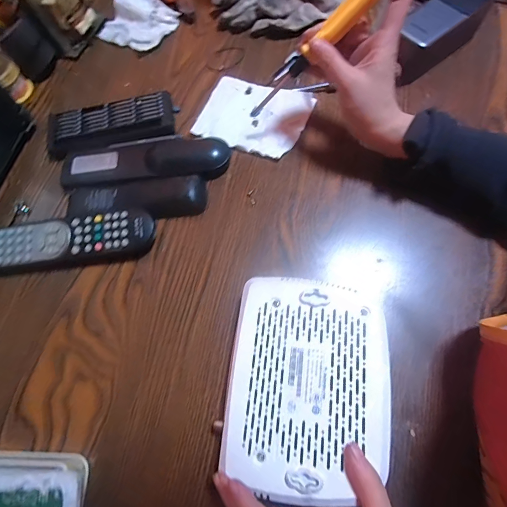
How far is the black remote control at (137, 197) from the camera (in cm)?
35.9
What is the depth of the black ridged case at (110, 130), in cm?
40.0
